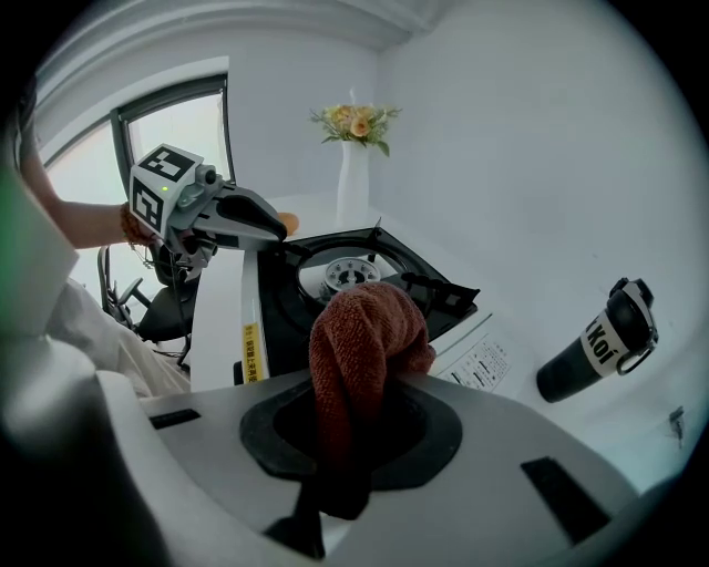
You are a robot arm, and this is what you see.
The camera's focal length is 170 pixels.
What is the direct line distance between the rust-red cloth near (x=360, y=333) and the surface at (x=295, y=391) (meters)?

About 0.041m apart.

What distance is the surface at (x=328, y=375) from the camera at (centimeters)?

6.9cm or so.

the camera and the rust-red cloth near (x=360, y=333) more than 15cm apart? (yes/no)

no

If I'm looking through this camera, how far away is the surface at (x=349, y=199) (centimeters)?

Its depth is about 43.7cm.

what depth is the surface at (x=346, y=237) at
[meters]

0.253m from the camera.

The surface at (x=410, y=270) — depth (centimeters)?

Around 20.5cm.

